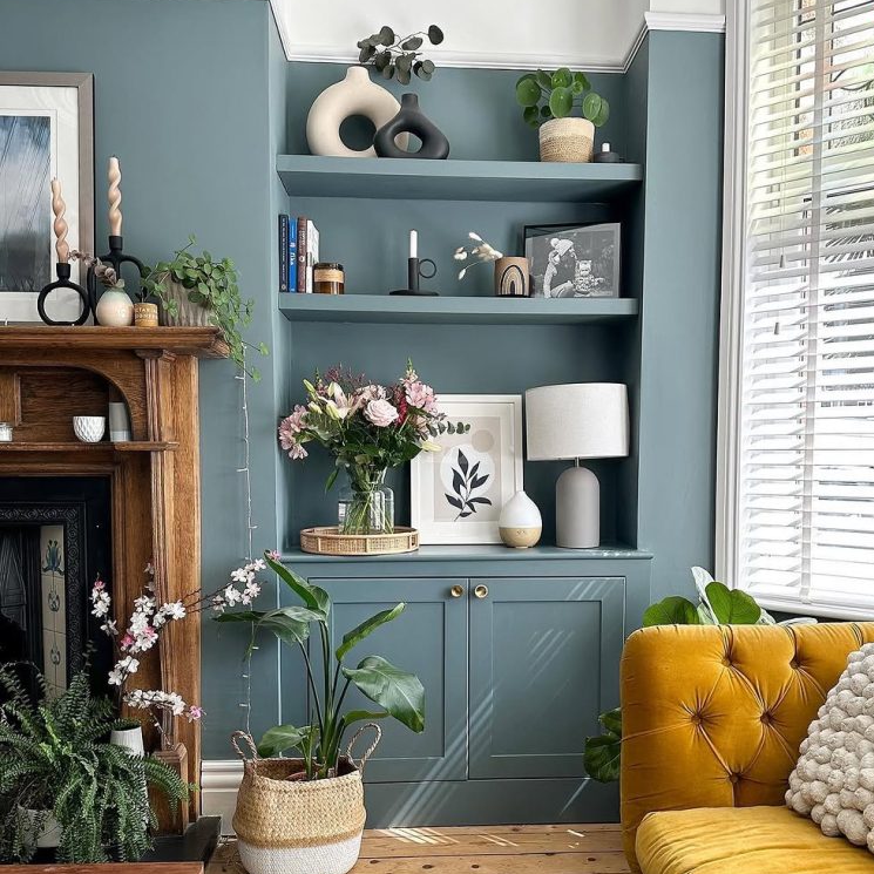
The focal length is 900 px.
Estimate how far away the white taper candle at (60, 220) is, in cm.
254.5
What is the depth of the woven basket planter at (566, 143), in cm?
293.6
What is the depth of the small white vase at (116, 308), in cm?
256.6
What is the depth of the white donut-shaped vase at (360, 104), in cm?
292.0
